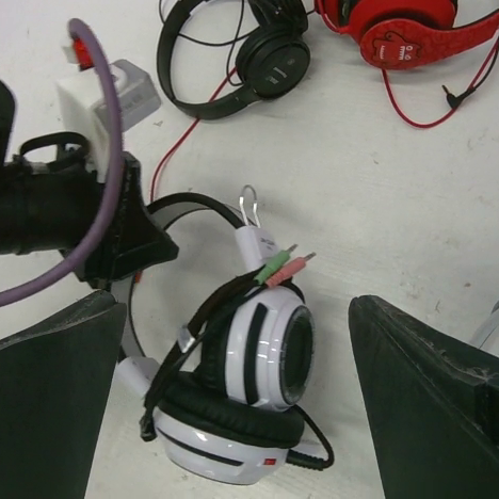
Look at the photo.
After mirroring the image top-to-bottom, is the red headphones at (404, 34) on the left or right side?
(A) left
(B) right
B
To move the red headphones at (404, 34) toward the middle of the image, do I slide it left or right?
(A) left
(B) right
A
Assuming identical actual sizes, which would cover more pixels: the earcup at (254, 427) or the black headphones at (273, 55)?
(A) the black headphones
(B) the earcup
B
